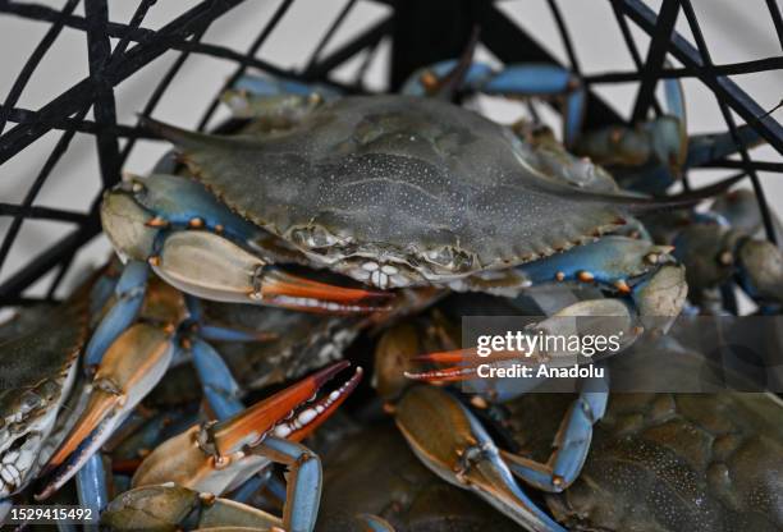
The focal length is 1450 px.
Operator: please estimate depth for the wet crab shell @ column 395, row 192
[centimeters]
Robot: 36.7 cm
